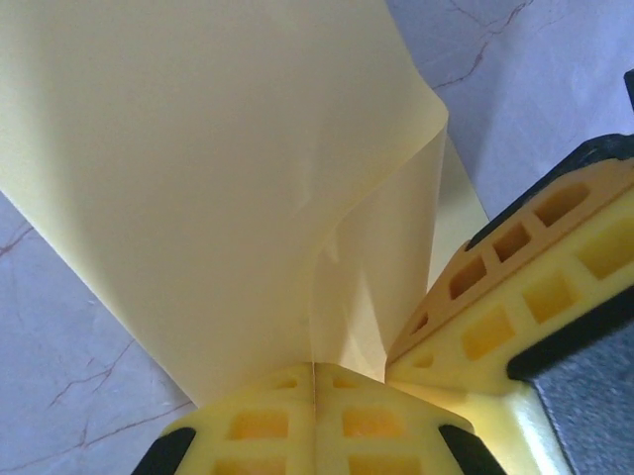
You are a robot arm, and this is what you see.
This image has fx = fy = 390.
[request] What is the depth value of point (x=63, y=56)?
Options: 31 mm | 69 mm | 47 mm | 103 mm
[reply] 69 mm
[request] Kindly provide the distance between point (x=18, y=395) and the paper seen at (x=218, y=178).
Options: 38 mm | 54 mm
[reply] 54 mm
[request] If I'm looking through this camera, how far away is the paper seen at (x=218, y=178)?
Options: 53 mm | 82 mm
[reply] 82 mm
